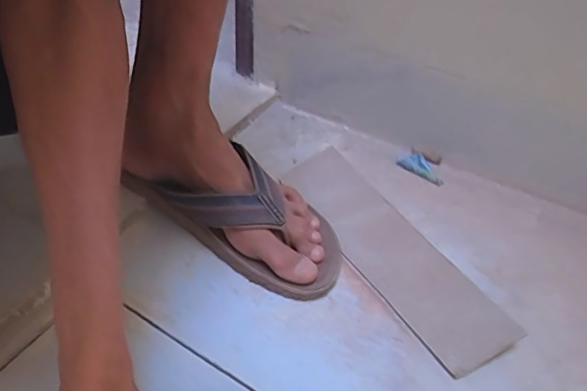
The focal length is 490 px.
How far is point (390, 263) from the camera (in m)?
0.497
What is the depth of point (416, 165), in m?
0.570
